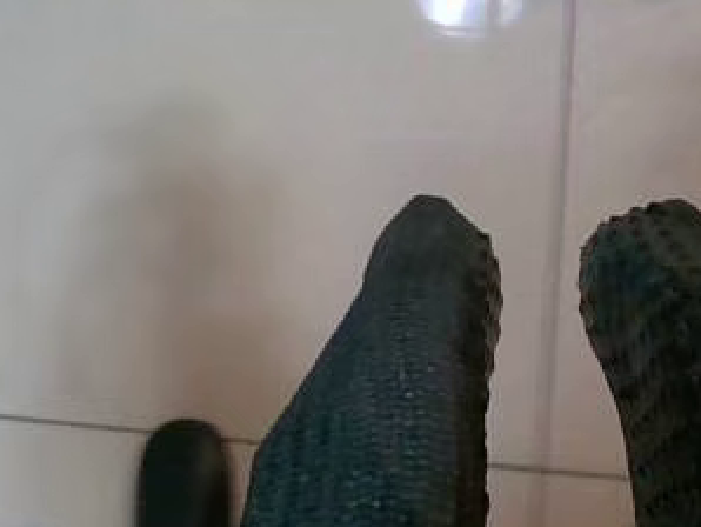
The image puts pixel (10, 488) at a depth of 74.7 cm.
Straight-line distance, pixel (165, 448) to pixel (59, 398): 9.6 cm.
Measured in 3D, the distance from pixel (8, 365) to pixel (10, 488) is 8.8 cm.
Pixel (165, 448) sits 71.2 cm from the camera.
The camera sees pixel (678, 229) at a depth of 9.2 cm.
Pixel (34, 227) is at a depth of 77.6 cm.
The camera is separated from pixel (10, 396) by 75.5 cm.
